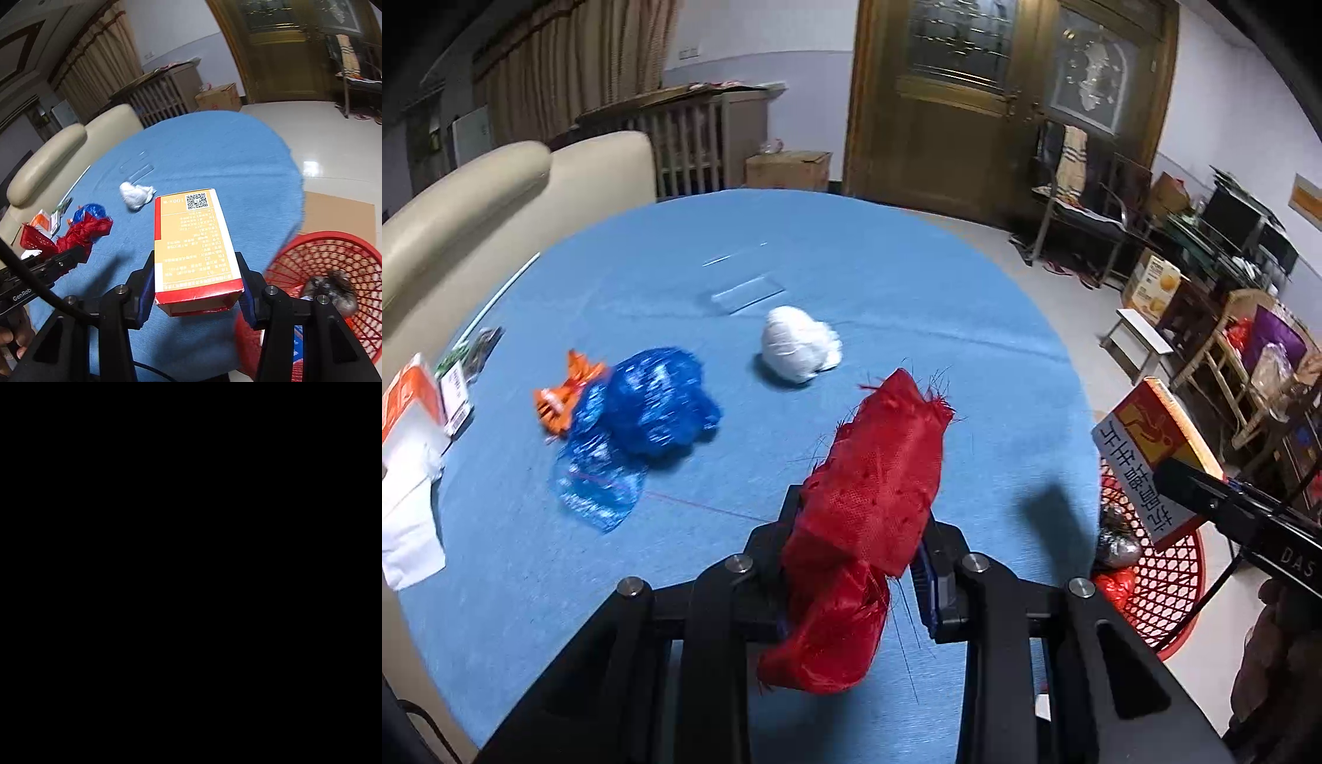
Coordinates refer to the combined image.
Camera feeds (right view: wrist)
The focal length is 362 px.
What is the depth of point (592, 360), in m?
0.285
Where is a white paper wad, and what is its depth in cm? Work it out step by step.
Location: (800, 347)
Edge pixels: (781, 378), (813, 319)
Span in pixels = sqrt((813 - 781)**2 + (378 - 319)**2) = 67 px
Real span ~ 5.1 cm
Distance from the camera = focal length * real span / span in pixels = 362 * 5.1 / 67 = 27.6 cm
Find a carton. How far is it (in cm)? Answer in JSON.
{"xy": [1146, 453], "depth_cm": 12.9}
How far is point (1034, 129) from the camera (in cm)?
170.1
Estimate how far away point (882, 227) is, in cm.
51.6
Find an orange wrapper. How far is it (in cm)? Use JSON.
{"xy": [564, 400], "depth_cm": 22.6}
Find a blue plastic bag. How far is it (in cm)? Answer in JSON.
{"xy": [641, 418], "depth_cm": 19.1}
